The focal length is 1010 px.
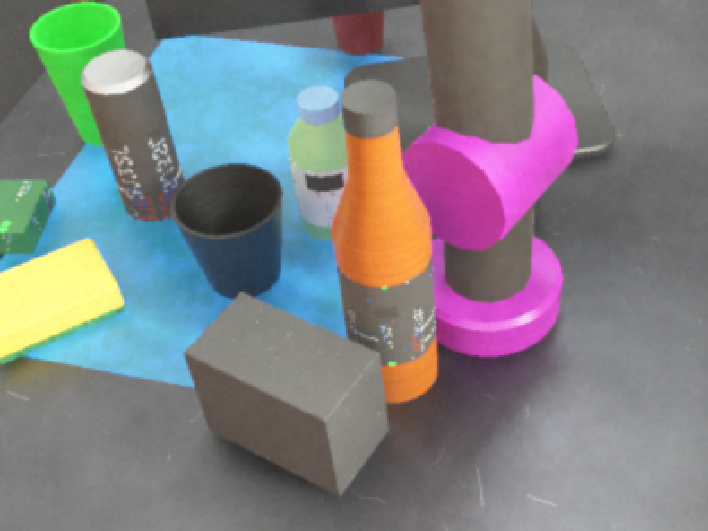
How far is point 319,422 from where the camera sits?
1.920 ft

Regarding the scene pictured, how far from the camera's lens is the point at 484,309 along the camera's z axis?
0.693 meters

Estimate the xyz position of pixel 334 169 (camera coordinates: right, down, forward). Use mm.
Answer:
(-14, -71, 756)

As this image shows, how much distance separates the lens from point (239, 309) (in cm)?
64.9

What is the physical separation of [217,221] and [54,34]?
0.808 feet

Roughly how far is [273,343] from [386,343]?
0.237 feet

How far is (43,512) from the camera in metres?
0.652

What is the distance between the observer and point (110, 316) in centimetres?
76.6

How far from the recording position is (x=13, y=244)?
82.1 centimetres

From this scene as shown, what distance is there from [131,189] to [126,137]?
5.3 cm

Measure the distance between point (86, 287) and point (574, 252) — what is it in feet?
1.206

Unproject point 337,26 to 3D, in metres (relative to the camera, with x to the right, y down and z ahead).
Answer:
(-0.015, -0.226, 0.969)

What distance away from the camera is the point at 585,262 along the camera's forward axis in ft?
2.507

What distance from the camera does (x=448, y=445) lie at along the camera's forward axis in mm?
658

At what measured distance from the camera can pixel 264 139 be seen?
0.906 m

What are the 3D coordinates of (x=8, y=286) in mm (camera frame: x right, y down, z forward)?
(-256, 16, 763)
